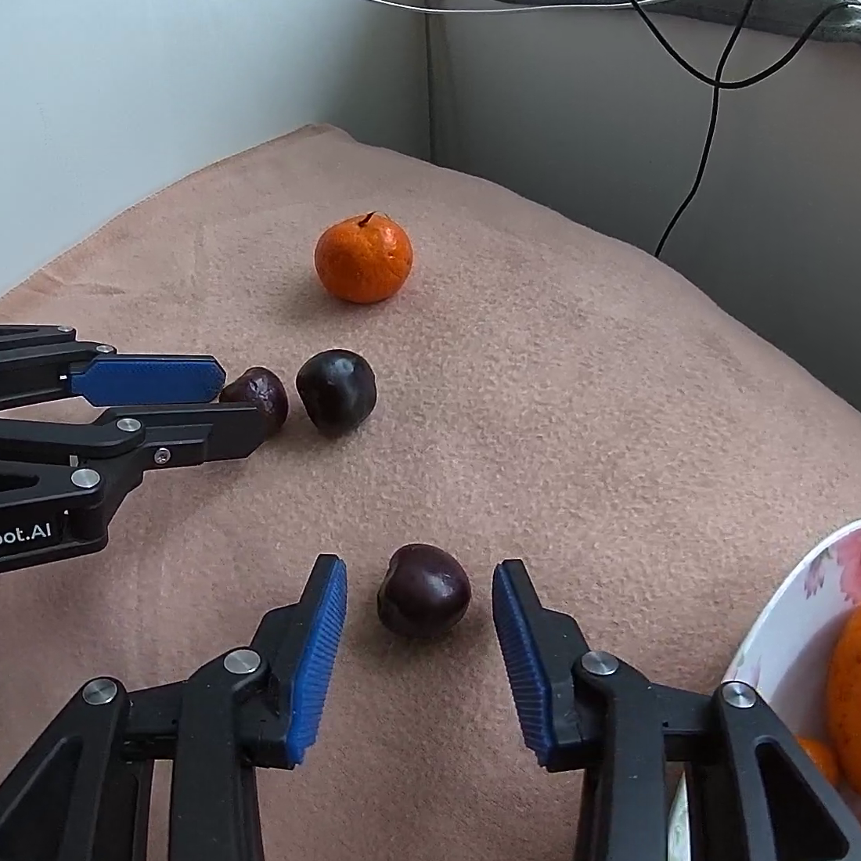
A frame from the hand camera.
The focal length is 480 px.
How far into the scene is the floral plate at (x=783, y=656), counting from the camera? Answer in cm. about 9.2 centimetres
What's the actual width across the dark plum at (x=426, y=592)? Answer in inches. about 0.9 inches
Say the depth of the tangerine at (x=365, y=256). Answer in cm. about 17.8 centimetres
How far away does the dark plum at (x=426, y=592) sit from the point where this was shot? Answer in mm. about 115 millimetres
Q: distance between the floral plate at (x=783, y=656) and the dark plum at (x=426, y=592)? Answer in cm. about 10.0 centimetres
